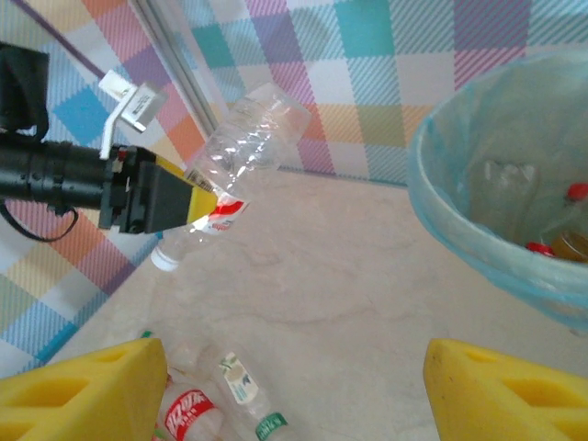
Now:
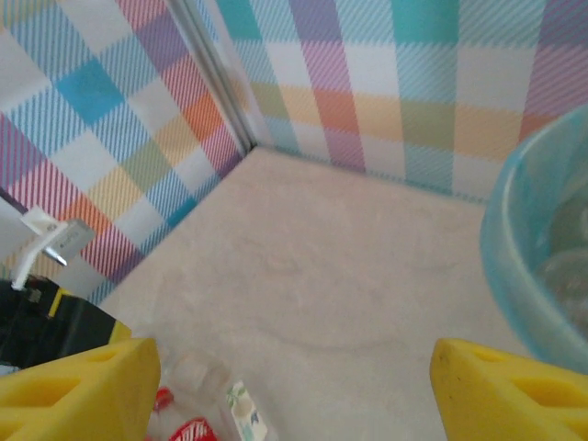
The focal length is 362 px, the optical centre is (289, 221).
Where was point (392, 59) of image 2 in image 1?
[345, 71]
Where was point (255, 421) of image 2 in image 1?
[247, 382]
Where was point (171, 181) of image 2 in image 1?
hidden
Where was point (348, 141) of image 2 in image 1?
[317, 148]
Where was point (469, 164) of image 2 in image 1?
hidden
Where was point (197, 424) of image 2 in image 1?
[194, 393]
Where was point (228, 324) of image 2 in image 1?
[218, 314]
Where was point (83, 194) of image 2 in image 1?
hidden
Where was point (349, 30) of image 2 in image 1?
[308, 50]
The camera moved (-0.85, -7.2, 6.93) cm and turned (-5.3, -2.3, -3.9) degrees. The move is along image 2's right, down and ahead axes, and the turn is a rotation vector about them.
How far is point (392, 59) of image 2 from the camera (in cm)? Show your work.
In image 1: (345, 71)
Lens distortion: small
Without the rotation = (345, 71) rotated by (5.3, 2.3, 3.9) degrees = (375, 34)
Shift in y = 34 - 59 = -25 px
Pixels from centre = 34 - 221 = -187 px
Depth = (focal length × move down - pixels from centre × move ahead) / shift = (362 × (-7.2) - (-187) × 6.93) / (-25) = (-2606.4 - (-1295.91)) / (-25) = -1310.49 / (-25) = 52.4 cm
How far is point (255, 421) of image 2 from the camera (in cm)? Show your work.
In image 1: (247, 382)
Lens distortion: small
Without the rotation = (247, 382) rotated by (5.3, 2.3, 3.9) degrees = (254, 340)
Shift in y = 340 - 421 = -81 px
Pixels from centre = 340 - 221 = 119 px
Depth = (focal length × move down - pixels from centre × move ahead) / shift = (362 × (-7.2) - 119 × 6.93) / (-81) = (-2606.4 - 824.67) / (-81) = -3431.07 / (-81) = 42.4 cm
